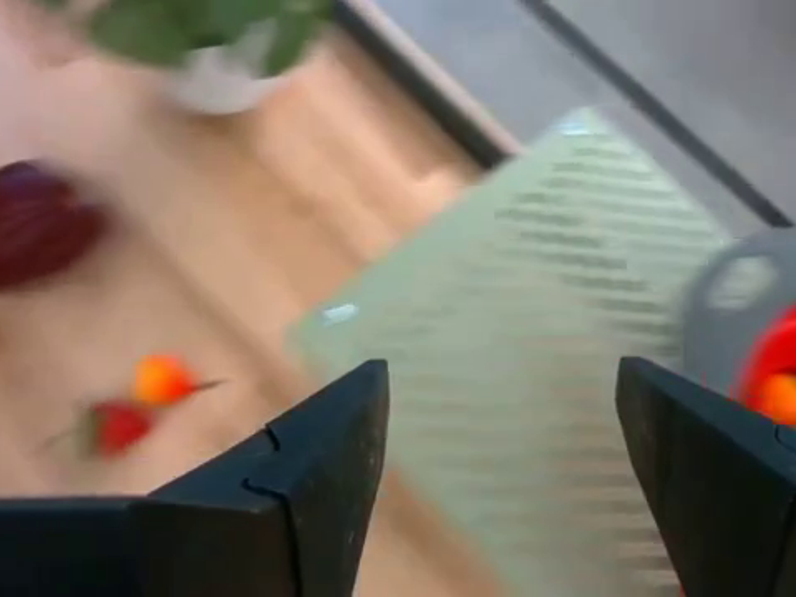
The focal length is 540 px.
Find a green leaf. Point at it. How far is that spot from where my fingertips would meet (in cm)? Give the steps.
Where the fingertips would meet: at (518, 387), depth ≈ 10.9 cm
Green leaf: at (138, 32), depth ≈ 26.1 cm
Forward = object depth − fingertip depth = 26.1 − 10.9 = 15.2 cm
Right of the fingertips ≈ -17.0 cm
Down from the fingertips ≈ -14.6 cm
Total distance = √(forward² + right² + down²) = √(15.2² + (-17.0)² + (-14.6)²) = 27.1 cm
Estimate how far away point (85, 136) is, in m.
0.396
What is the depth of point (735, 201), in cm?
162.2
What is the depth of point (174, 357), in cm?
35.4
